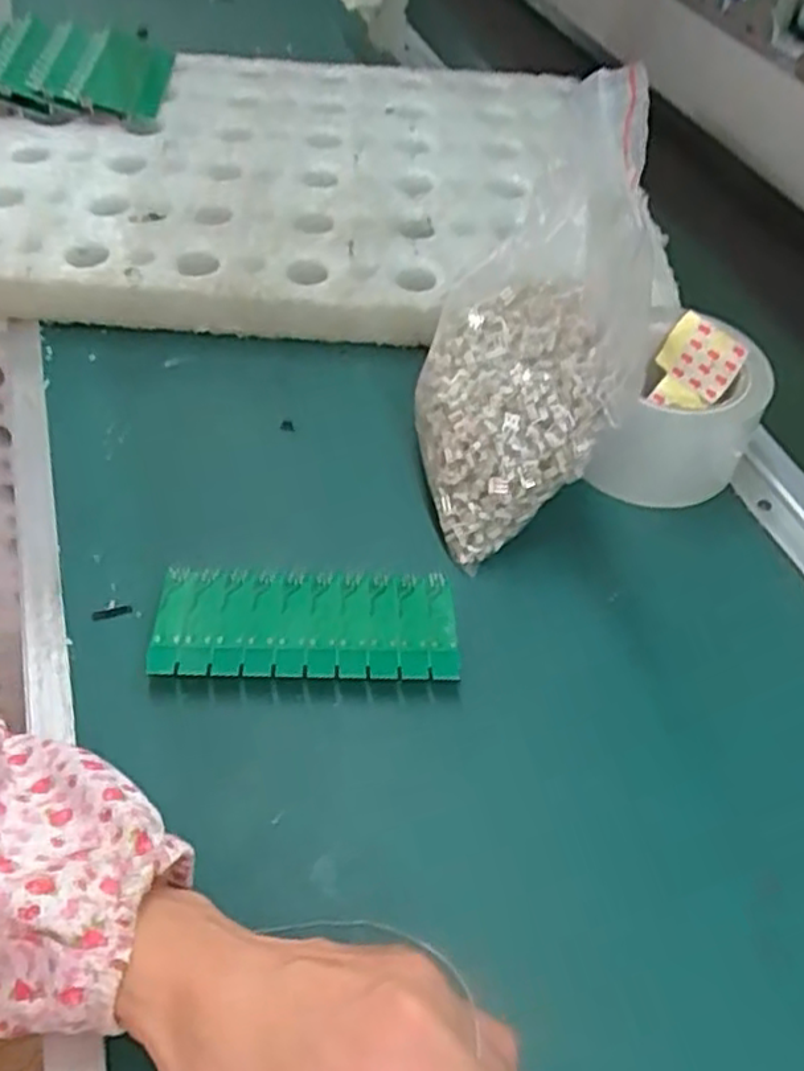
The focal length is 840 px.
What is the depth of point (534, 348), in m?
0.377
